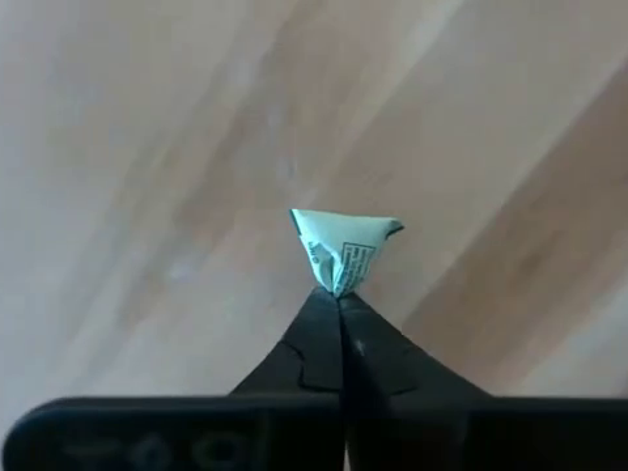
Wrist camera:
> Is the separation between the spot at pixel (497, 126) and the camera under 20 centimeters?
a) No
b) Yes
b
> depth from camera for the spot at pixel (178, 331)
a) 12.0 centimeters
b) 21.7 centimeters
a
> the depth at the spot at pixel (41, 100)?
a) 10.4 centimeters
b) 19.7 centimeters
a
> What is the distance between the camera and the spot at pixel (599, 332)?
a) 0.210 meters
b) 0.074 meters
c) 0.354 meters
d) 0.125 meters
d
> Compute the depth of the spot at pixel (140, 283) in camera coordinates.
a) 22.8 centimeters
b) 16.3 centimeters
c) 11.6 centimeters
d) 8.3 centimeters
c
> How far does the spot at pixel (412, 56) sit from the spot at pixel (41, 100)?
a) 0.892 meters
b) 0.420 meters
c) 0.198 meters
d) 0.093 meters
d
